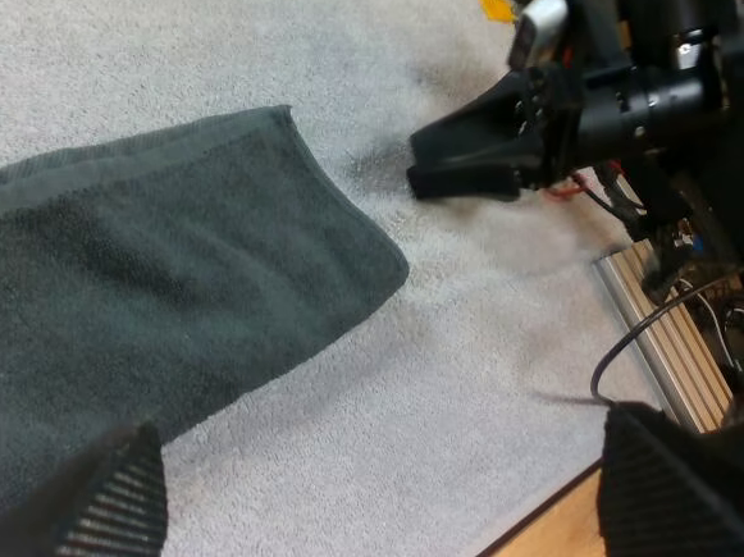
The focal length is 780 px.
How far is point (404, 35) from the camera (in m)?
0.623
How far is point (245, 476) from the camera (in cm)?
37.9
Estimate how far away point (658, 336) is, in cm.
61.2
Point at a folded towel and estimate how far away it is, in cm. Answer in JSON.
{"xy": [144, 290], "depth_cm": 38.6}
